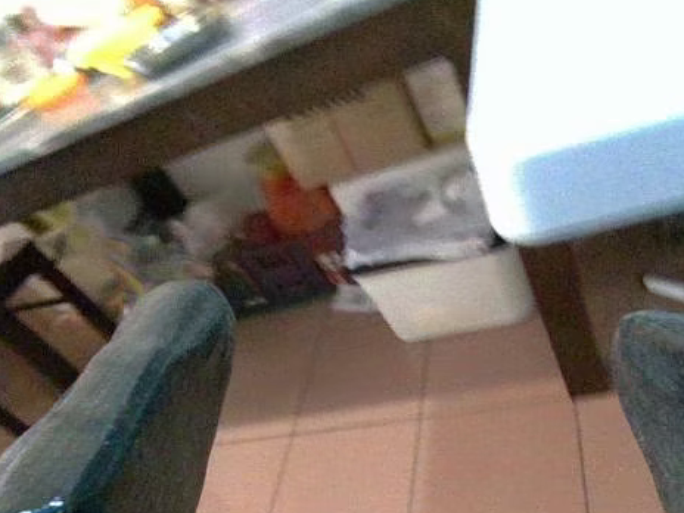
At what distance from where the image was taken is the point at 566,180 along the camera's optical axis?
8.85 inches

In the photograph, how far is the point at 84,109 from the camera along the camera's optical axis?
83.2cm

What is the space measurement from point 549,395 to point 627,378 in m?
0.95

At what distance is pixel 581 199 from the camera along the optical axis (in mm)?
227

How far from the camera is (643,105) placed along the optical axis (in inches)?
8.11

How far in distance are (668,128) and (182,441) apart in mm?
197

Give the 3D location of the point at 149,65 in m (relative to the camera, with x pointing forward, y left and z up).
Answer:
(0.770, 0.234, 0.234)

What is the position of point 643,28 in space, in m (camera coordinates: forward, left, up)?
(0.254, -0.130, 0.098)

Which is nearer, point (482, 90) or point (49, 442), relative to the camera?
point (49, 442)

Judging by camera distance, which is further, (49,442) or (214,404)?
(214,404)

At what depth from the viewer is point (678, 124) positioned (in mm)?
202

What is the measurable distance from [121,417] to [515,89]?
0.783 ft

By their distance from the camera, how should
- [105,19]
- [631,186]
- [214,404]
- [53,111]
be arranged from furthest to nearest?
[105,19]
[53,111]
[631,186]
[214,404]

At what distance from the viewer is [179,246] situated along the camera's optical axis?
4.812 feet

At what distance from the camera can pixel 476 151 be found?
24.1 centimetres

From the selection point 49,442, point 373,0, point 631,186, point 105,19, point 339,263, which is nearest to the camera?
point 49,442

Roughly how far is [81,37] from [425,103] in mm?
609

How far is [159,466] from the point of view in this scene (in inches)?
2.82

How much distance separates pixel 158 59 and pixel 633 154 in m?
0.67

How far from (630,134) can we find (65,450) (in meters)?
0.21

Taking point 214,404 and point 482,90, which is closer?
point 214,404

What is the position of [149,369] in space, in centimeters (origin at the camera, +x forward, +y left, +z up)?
(7.3, 2.3, -1.4)

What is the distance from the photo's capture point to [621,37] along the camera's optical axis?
257 millimetres
